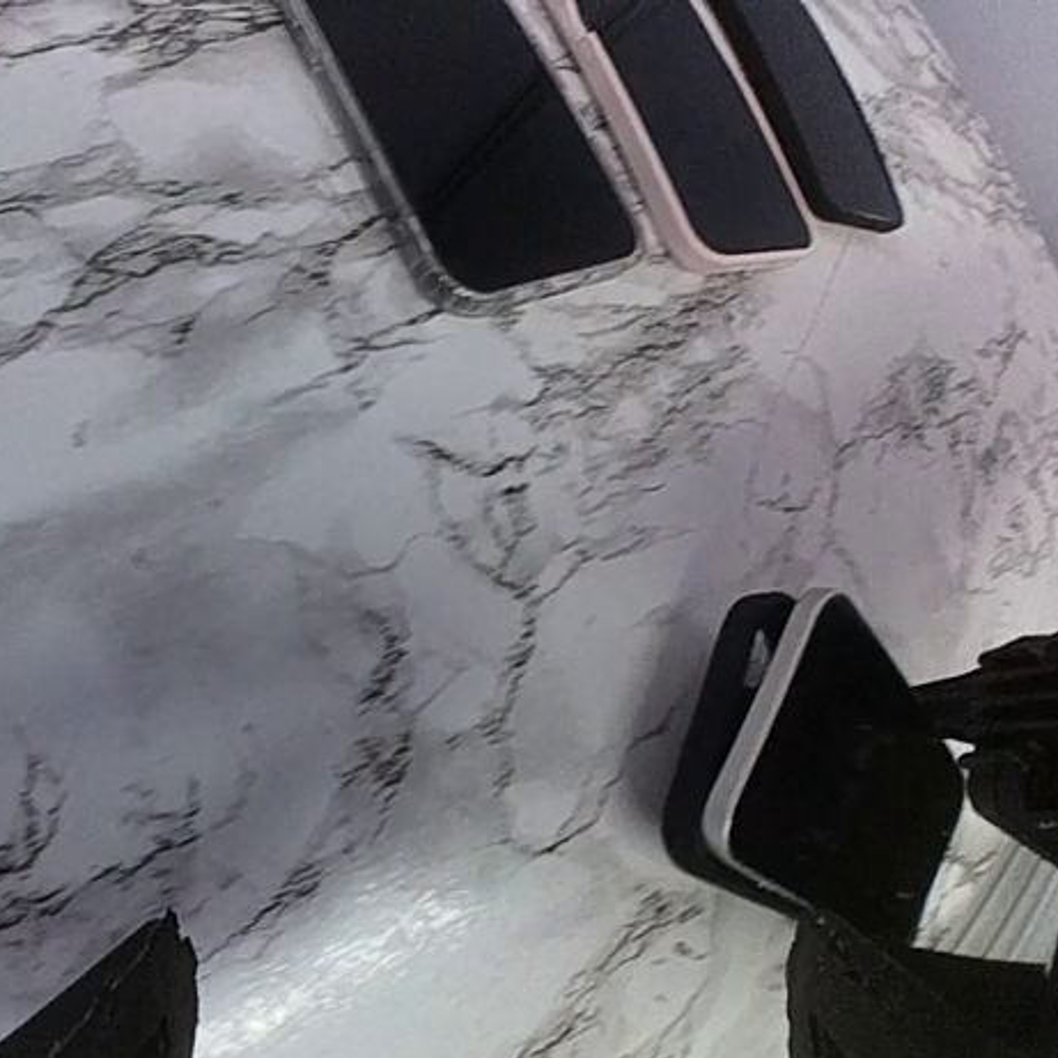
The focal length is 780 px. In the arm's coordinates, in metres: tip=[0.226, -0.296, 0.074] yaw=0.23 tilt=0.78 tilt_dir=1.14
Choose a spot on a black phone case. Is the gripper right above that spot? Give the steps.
Black phone case: pixel (797, 79)
Going straight down, the gripper lands at: (325, 872)
Offset right in the picture: about 0.192 m
Offset up in the picture: about 0.291 m
Picture right, in the arm's axes = (cos(yaw), sin(yaw)) = (cos(0.23), sin(0.23)) = (0.974, 0.228)
Picture up, in the arm's axes = (-sin(yaw), cos(yaw)) = (-0.228, 0.974)
Move = offset right * picture right + offset up * picture up = 0.192 * (0.974, 0.228) + 0.291 * (-0.228, 0.974) = (0.121, 0.327) m
Target = tip + move = (0.226, -0.296) + (0.121, 0.327) = (0.347, 0.031) m
Distance to move = sqrt(0.121^2 + 0.327^2) = 0.349 m
Lined up (within 0.02 m)? 0.349 >= 0.02, so no
